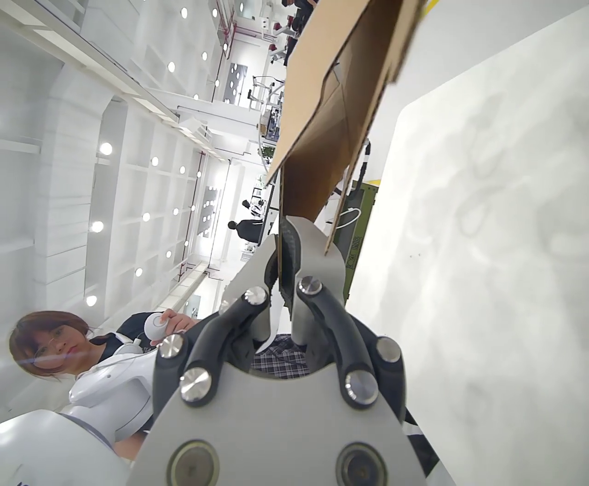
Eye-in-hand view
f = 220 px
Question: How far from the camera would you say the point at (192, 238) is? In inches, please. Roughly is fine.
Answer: From the lens, the point at (192, 238) is about 283 in away.

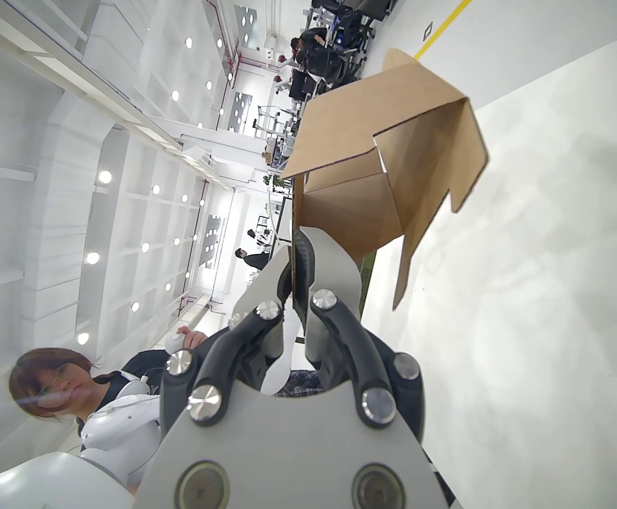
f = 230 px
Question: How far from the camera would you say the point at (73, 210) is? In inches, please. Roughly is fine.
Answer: From the lens, the point at (73, 210) is about 145 in away.

